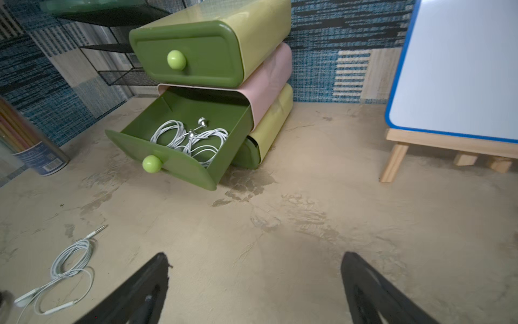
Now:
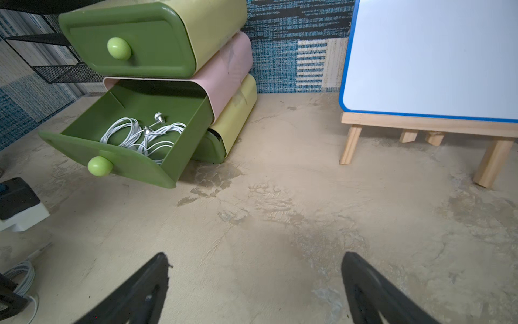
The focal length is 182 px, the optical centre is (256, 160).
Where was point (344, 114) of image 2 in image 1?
[390, 130]
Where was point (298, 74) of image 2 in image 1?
[336, 84]
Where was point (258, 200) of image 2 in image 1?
[290, 210]
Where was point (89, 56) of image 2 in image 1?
[149, 66]
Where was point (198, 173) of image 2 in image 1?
[232, 176]
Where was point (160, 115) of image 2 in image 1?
[204, 120]
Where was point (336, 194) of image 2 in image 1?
[375, 213]
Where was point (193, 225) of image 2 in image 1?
[227, 227]
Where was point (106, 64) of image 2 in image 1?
[163, 73]
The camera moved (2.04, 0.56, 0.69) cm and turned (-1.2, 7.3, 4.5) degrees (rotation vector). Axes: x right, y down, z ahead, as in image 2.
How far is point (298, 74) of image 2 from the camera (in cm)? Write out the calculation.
In image 1: (336, 84)
Lens distortion: small, but non-square pixels can throw off triangulation
Depth: about 49.8 cm
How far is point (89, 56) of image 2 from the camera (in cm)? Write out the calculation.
In image 1: (149, 66)
Lens distortion: small, but non-square pixels can throw off triangulation
Depth: about 26.4 cm
